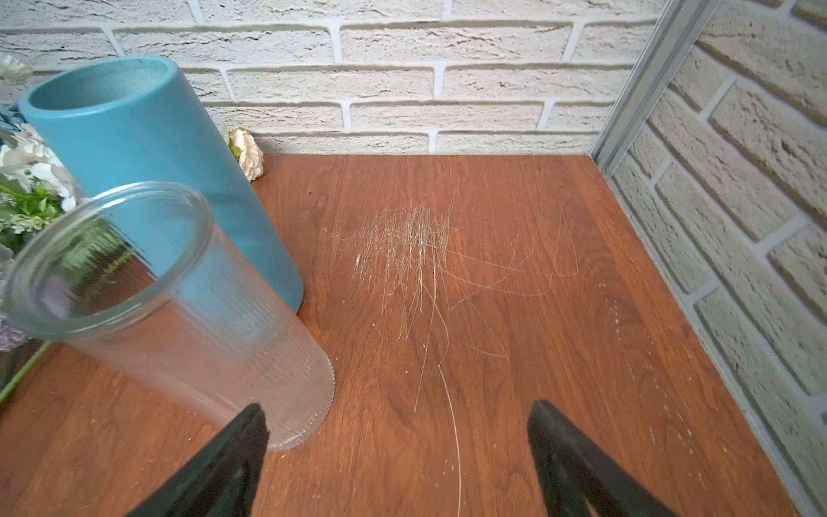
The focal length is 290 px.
Query: If this photo were printed as a transparency, would the white flower at 251,158 appear on the right or left when viewed face-up? Return JSON.
Result: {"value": "left"}
Query: To set a cup down as far from the blue vase as possible, which side of the image should it go on, right or left? Return JSON.
Result: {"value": "right"}
Query: At a constant speed, which of the white flower at 251,158 or the blue vase would the camera reach sooner if heading straight for it? Return JSON.
Result: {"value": "the blue vase"}
Query: Adding atmospheric haze in post, where far objects fade toward gray, which of the blue vase or the white flower at 251,158 would fade more toward gray? Return JSON.
Result: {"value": "the white flower"}
